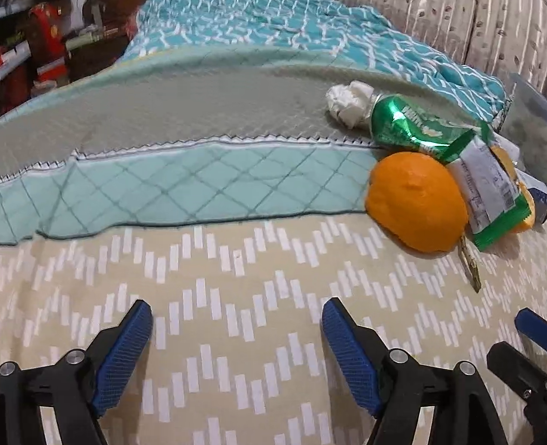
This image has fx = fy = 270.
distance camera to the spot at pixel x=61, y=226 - 13.6 cm.
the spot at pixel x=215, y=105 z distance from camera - 26.9 cm.
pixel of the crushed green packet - x=413, y=125
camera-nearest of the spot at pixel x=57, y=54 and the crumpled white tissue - The crumpled white tissue.
